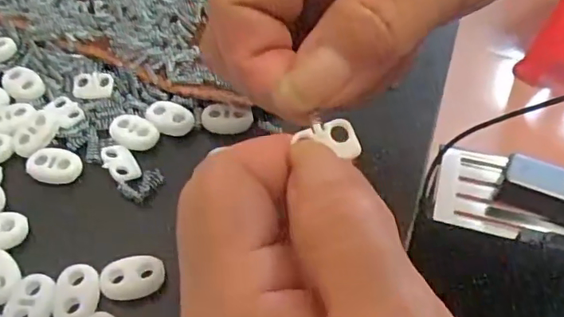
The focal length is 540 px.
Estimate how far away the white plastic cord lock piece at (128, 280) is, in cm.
19.4
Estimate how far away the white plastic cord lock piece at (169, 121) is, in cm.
24.1
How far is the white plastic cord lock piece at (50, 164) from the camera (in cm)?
22.6
